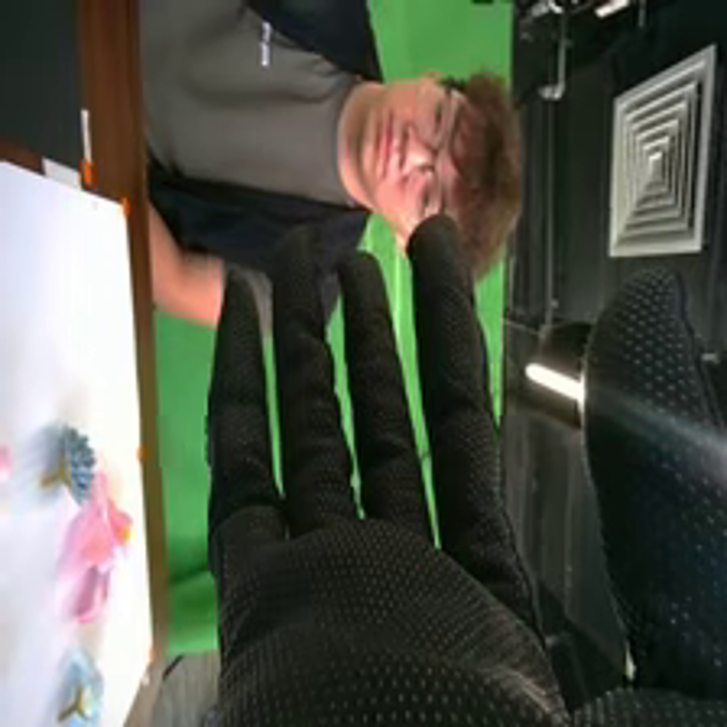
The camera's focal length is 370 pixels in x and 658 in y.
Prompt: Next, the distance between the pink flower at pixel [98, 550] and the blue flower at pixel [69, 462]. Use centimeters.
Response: 6.3 centimeters

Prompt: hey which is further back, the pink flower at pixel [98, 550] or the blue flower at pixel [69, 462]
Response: the pink flower

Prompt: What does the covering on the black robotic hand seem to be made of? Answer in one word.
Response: Fabric

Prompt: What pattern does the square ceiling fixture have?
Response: It has a pattern of nested squares, one inside another.

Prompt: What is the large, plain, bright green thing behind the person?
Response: A green screen backdrop

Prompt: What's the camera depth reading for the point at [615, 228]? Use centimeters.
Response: 172.6 centimeters

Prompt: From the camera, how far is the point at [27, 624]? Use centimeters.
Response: 24.5 centimeters

